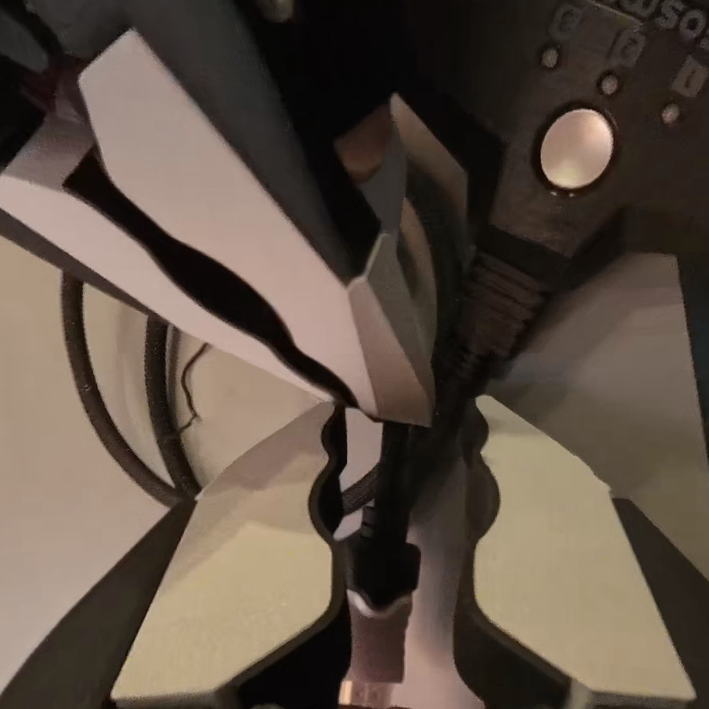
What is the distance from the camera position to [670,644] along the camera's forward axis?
5.7cm

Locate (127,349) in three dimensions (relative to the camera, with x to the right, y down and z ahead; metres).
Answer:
(-0.094, 0.002, 0.232)

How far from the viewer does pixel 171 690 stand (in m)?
0.058

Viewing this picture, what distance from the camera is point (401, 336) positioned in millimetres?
105

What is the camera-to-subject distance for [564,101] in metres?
0.110

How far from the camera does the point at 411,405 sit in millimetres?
124

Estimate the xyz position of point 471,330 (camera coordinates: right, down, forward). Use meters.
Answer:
(0.032, -0.005, 0.134)

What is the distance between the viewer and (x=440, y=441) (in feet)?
0.473

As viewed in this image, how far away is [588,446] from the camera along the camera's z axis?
0.124 metres

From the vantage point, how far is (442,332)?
14.6cm

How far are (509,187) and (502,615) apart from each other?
0.091 m

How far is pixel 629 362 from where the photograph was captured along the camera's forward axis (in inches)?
4.78

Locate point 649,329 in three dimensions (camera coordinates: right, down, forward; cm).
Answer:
(7.3, -0.5, 12.0)
